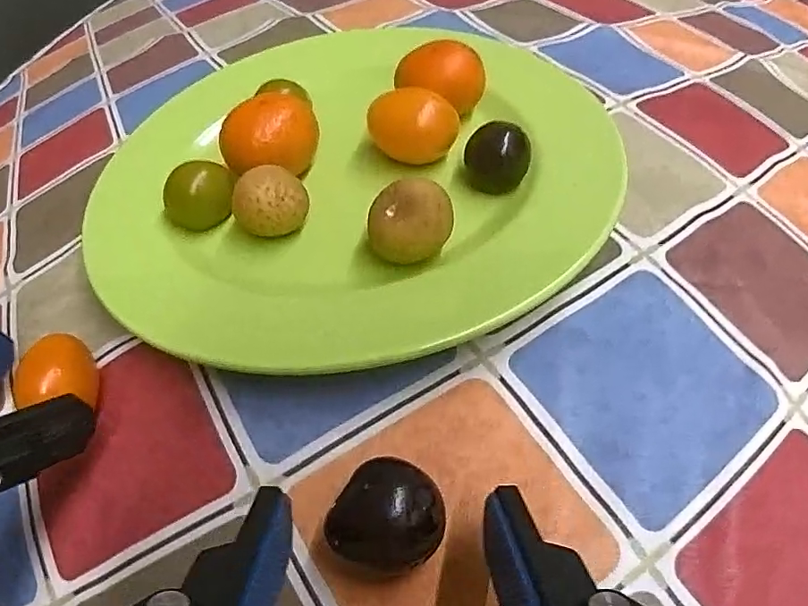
Operator: Suppose a light puff of air blows the loose orange fruit @ x=54, y=368 slightly toward the camera's left. Do the loose orange fruit @ x=54, y=368 and the loose dark fruit @ x=386, y=513 end up closer together or further apart?
Robot: further apart
Operator: Would turning the camera right swing it away from or toward the loose orange fruit @ x=54, y=368?
Robot: away from
